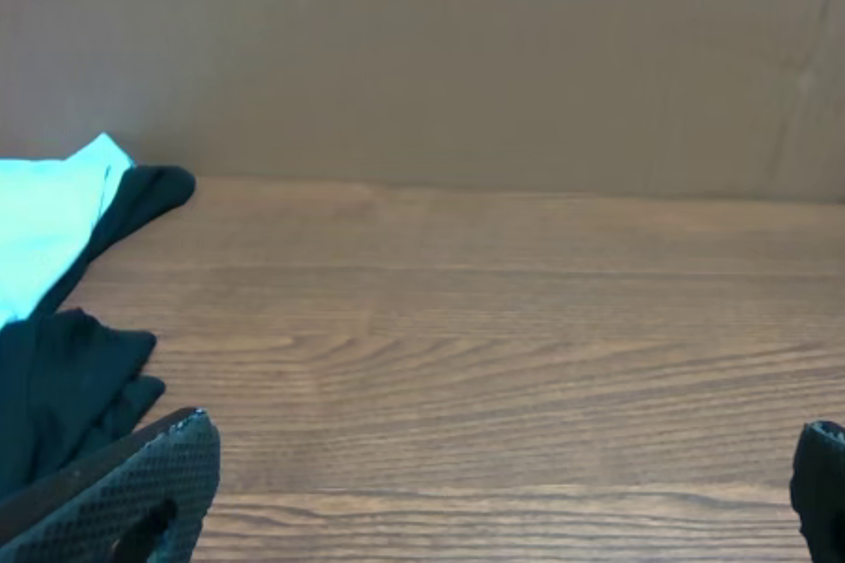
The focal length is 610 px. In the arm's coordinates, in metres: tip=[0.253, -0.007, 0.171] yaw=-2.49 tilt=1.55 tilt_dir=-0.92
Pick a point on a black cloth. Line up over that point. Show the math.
Black cloth: pixel (66, 396)
Going straight down, the gripper lands: below the picture
Error right in the picture ≈ -0.206 m
Error up in the picture ≈ 0.160 m
Picture right, in the arm's axes = (cos(yaw), sin(yaw)) = (cos(-2.49), sin(-2.49)) = (-0.795, -0.606)
Picture up, in the arm's axes = (-sin(yaw), cos(yaw)) = (0.606, -0.795)
Move = error right * picture right + error up * picture up = -0.206 * (-0.795, -0.606) + 0.160 * (0.606, -0.795) = (0.261, -0.002) m
New position = tip + move = (0.253, -0.007) + (0.261, -0.002) = (0.514, -0.009) m
Length of the move = sqrt(0.261^2 + (-0.002)^2) = 0.261 m
Already lined up (within 0.02 m)? 0.261 >= 0.02, so no
